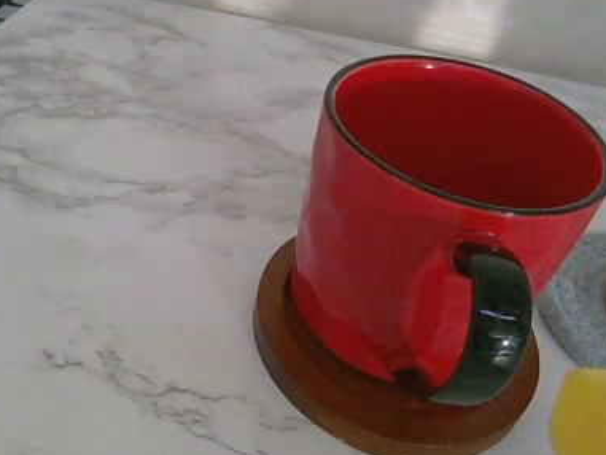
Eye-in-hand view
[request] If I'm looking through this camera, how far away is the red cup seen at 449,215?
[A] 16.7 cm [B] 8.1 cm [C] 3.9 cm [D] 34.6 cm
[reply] A
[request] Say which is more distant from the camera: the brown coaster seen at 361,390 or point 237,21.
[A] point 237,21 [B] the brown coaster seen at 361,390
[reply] A
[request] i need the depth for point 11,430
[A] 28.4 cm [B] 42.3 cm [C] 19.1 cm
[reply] C
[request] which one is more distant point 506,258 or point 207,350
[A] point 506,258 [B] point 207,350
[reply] B
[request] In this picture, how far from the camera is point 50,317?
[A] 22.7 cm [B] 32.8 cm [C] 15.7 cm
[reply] A
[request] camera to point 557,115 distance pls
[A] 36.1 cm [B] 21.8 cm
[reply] B
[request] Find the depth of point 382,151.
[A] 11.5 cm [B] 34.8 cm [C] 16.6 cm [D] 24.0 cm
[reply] D
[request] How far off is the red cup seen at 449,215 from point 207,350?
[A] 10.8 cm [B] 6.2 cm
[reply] A
